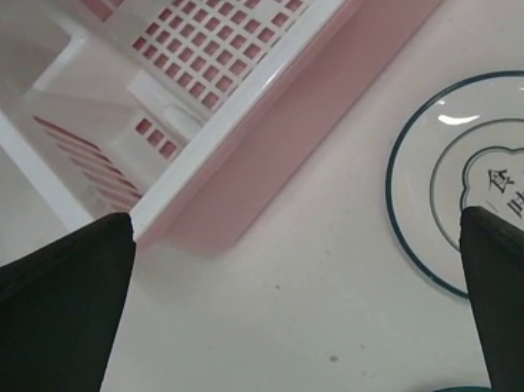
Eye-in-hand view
Q: Where along the depth axis is the pink dish rack at pixel (164, 96), counting from the camera?
[A] 51.0 cm [B] 192.5 cm [C] 99.1 cm
A: A
Q: What left-right shift would put the TCP in line with the pink dish rack at pixel (164, 96)?
[A] 12.9 cm right [B] 12.9 cm left
A: B
